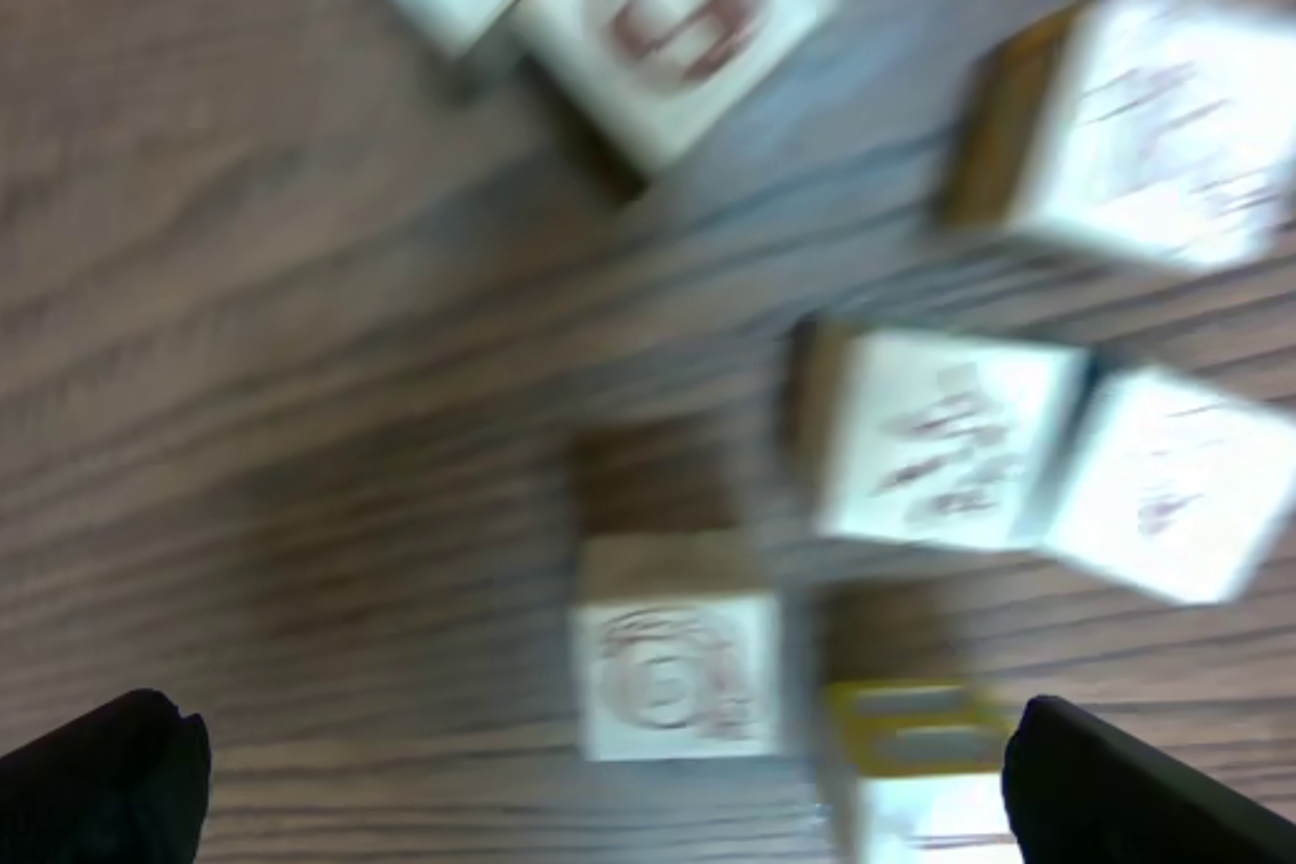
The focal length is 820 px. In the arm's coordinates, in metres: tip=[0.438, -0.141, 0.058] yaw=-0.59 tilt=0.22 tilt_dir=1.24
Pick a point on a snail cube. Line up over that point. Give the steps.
Snail cube: at (679, 614)
Where the gripper would land: (583, 620)
Gap right in the image: about 0.016 m
Gap up in the image: about 0.002 m
Image right, in the arm's axes = (cos(yaw), sin(yaw)) = (cos(-0.59), sin(-0.59)) = (0.831, -0.556)
Image up, in the arm's axes = (-sin(yaw), cos(yaw)) = (0.556, 0.831)
Move = gap right * image right + gap up * image up = 0.016 * (0.831, -0.556) + 0.002 * (0.556, 0.831) = (0.014, -0.007) m
Target = tip + move = (0.438, -0.141) + (0.014, -0.007) = (0.452, -0.148) m
Distance to move = sqrt(0.014^2 + (-0.007)^2) = 0.016 m
Lined up to begin with (within 0.02 m)? 0.016 < 0.02, so yes
